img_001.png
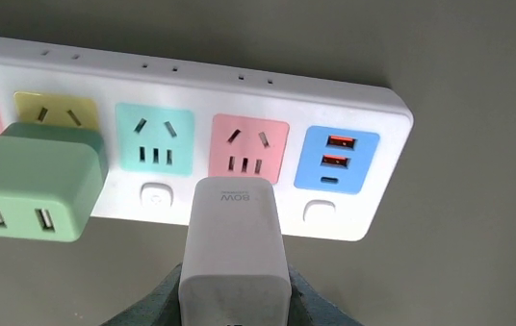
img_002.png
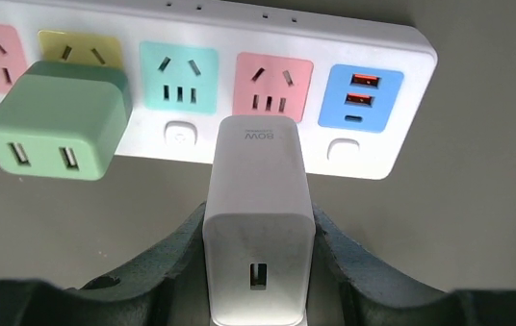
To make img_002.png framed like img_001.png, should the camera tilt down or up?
Up.
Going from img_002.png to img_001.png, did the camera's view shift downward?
No.
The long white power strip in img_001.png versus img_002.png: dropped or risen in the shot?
Dropped.
